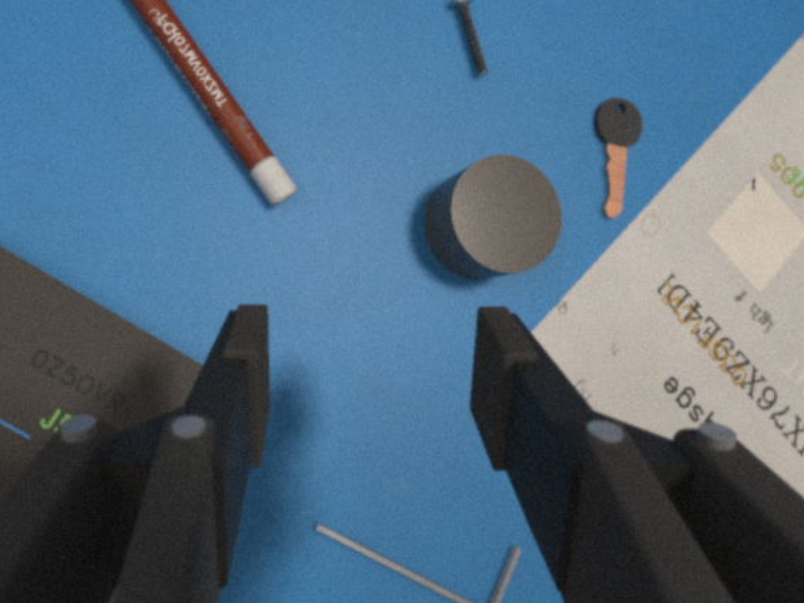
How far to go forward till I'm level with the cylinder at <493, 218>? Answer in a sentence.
Along the tool axis, the cylinder at <493, 218> sits beyond the tool tip by 8.6cm.
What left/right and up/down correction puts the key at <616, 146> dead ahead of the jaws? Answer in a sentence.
Centering the claw on the key at <616, 146> means moving it 10.2cm to the right and 2.4cm up.
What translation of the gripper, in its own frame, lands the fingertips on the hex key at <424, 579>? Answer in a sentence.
My fingers reach the hex key at <424, 579> once I move 2.3cm to the right, 10.5cm down and 5.1cm forward.
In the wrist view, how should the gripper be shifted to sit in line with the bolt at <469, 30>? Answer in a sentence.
You point straight at the bolt at <469, 30> after moving 4.3cm to the right and 6.6cm up.
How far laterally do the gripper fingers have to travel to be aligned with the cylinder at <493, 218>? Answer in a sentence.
The TCP must translate sideways to align with the cylinder at <493, 218>, by 4.5cm to the right.
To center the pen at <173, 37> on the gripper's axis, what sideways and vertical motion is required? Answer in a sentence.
The sideways and vertical offset from the gripper's axis to the pen at <173, 37> is 6.0cm to the left and 6.4cm up.
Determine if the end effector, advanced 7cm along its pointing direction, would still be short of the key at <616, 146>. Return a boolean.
True
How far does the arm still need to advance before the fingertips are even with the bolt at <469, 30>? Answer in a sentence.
Moving straight along its axis, the tool tip reaches the level of the bolt at <469, 30> after 13.6cm.
